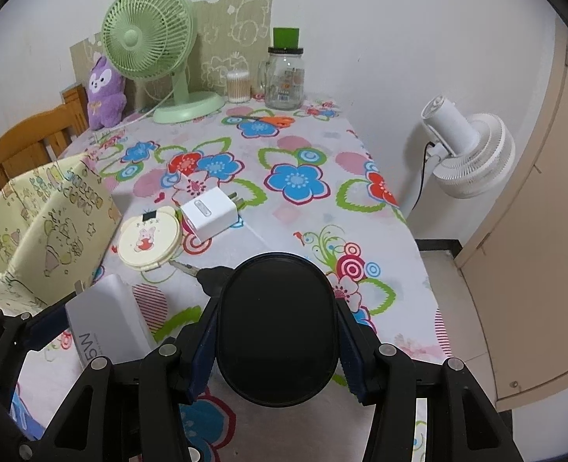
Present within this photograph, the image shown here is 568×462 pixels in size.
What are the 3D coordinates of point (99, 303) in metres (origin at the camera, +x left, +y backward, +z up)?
(0.100, -0.098, -0.038)

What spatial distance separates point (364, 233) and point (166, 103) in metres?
0.533

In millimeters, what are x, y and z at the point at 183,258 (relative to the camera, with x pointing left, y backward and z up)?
(95, -214, -25)

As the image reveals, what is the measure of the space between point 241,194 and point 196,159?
11.5 cm

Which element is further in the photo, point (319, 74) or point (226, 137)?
point (319, 74)

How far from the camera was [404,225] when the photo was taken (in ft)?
0.841

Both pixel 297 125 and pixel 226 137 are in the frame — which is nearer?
pixel 226 137

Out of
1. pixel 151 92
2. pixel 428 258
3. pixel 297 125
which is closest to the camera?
pixel 297 125

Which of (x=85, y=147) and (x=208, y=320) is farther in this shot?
(x=85, y=147)

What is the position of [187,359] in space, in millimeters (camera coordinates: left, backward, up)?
(33, -69, -44)

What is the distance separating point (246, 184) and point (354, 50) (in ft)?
1.662

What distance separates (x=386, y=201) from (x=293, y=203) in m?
0.120

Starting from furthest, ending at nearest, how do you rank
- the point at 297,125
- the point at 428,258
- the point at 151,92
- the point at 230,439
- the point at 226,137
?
the point at 428,258
the point at 151,92
the point at 297,125
the point at 226,137
the point at 230,439

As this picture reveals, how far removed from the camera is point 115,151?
365 millimetres

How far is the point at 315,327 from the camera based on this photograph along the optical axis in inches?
4.02

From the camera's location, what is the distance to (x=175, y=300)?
0.608ft

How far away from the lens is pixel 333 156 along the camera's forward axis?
1.130ft

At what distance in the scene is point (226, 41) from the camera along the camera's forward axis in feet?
1.477

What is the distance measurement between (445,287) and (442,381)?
1.259 m

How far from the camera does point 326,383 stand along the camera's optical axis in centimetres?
8.6

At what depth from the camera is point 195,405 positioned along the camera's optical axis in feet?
0.422

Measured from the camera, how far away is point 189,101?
47.1cm

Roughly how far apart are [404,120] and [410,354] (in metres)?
0.696
